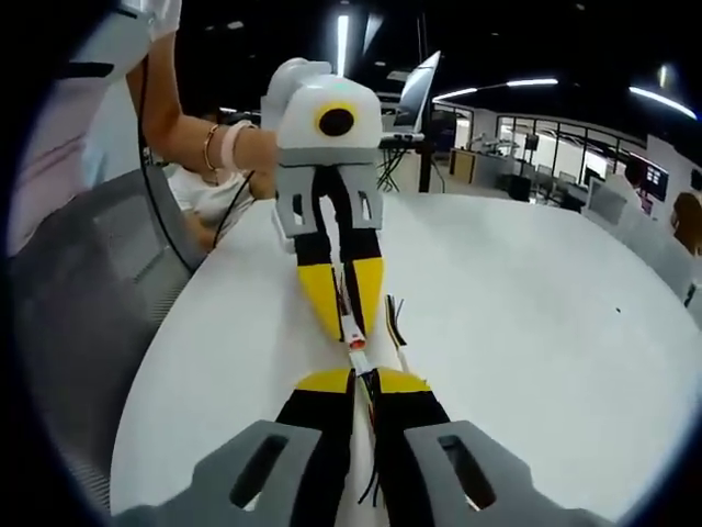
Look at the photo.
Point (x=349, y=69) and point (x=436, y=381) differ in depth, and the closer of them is point (x=436, y=381).
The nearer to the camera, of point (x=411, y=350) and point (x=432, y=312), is point (x=411, y=350).
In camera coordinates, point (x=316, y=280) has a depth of 13.8 cm.
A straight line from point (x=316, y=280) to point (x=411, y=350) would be 9.4 cm long.
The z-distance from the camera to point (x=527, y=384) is 12.9 cm.
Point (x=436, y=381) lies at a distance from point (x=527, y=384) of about 8.0 cm.
